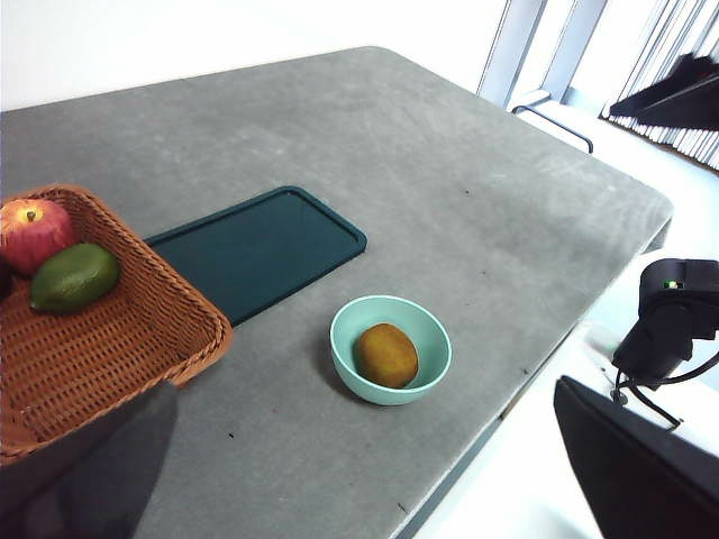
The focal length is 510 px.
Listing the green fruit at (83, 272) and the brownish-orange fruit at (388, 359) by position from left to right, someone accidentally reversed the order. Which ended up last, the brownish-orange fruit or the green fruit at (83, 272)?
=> the green fruit
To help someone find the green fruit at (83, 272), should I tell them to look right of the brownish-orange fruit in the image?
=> no
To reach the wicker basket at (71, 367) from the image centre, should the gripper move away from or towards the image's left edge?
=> towards
